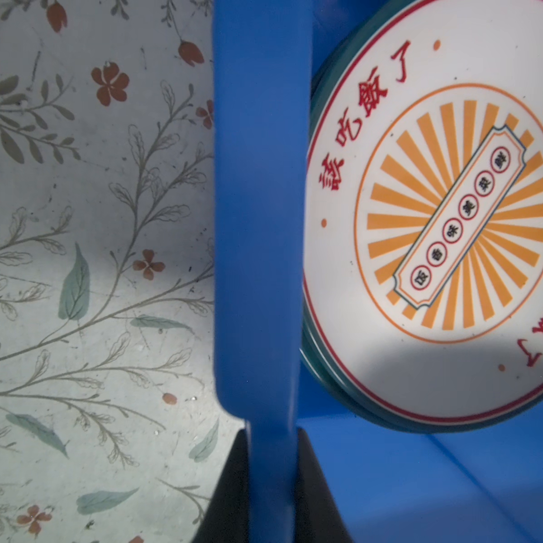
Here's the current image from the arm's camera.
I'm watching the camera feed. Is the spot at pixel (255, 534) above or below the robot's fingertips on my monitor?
below
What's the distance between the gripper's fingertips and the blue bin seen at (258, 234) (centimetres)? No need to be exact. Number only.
7
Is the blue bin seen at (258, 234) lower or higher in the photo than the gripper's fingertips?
higher
